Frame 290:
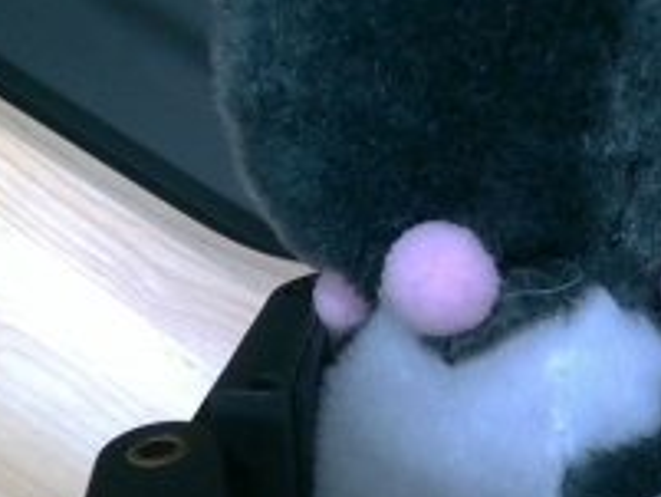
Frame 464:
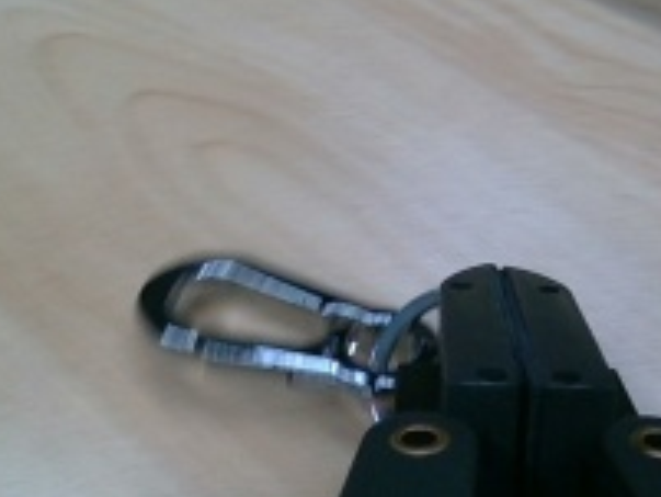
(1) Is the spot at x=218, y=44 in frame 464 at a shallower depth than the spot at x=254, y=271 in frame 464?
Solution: No.
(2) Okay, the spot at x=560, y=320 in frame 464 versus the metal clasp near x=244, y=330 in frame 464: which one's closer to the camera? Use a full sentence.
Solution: Comparing the spot at x=560, y=320 in frame 464 with the metal clasp near x=244, y=330 in frame 464, the nearer to the camera is the spot at x=560, y=320 in frame 464.
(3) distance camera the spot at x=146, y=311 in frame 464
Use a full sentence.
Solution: The photo places the spot at x=146, y=311 in frame 464 at a depth of 12.6 cm.
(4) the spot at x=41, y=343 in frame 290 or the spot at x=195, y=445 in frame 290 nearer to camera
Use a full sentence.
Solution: Looking at the spot at x=41, y=343 in frame 290 and the spot at x=195, y=445 in frame 290, the camera sits closer to the spot at x=195, y=445 in frame 290.
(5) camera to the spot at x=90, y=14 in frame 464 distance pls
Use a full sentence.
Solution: The spot at x=90, y=14 in frame 464 is at a depth of 17.2 cm.
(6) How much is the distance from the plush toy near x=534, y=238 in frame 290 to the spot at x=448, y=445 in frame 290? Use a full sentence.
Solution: The straight-line distance between the plush toy near x=534, y=238 in frame 290 and the spot at x=448, y=445 in frame 290 is 2.4 cm.
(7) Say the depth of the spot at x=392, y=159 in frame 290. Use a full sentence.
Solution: The spot at x=392, y=159 in frame 290 appears at a camera distance of 7.5 cm.
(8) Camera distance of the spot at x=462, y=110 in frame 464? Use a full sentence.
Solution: The z-distance from the camera to the spot at x=462, y=110 in frame 464 is 13.8 cm.
